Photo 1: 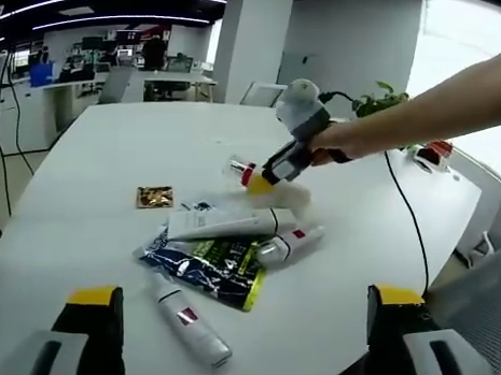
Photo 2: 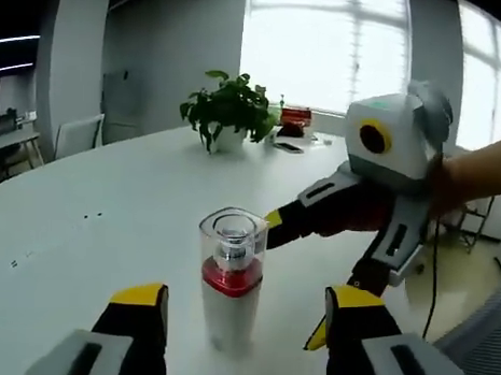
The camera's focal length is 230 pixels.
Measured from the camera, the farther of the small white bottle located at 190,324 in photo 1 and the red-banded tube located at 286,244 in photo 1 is the red-banded tube.
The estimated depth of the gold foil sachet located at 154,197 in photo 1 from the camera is 372 millimetres.
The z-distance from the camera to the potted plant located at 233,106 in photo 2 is 802 millimetres.
